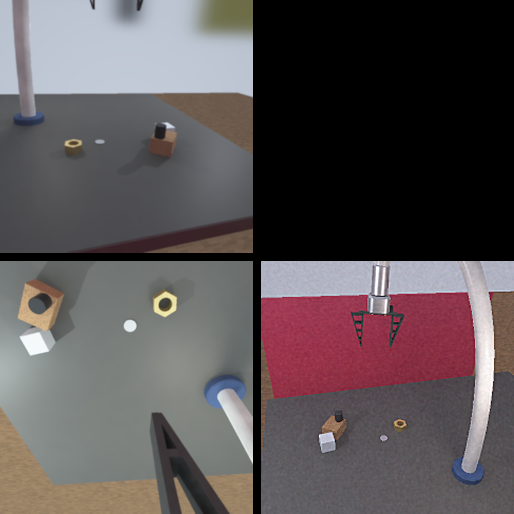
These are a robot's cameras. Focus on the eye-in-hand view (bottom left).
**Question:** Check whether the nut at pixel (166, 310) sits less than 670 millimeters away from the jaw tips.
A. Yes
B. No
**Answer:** A.

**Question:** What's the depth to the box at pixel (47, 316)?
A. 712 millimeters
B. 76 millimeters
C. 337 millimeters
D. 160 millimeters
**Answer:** C.

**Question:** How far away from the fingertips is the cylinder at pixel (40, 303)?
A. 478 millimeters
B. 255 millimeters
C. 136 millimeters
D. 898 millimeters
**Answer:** B.

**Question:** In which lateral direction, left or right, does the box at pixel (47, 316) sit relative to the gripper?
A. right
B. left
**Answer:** B.

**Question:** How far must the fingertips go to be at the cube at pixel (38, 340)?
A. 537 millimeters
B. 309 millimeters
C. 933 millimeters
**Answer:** B.

